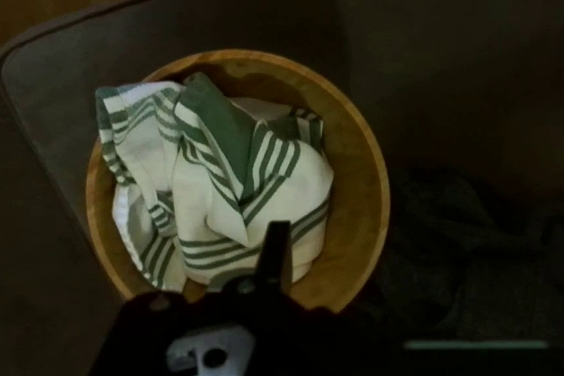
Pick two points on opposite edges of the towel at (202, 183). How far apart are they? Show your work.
True span: about 21.1 cm
Opposite edges: (115, 197), (328, 163)
Span in the image = sqrt((328 - 115)^2 + (197 - 163)^2) = 216 px
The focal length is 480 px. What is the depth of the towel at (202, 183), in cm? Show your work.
Distance = focal length * true span / span in the image = 480 * 21.1 / 216 = 46.9 cm
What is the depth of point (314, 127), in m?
0.50
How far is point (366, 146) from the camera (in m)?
0.45
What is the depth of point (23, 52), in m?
0.53
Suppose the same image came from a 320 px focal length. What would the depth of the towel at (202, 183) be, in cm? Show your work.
Distance = focal length * true span / span in the image = 320 * 21.1 / 216 = 31.3 cm
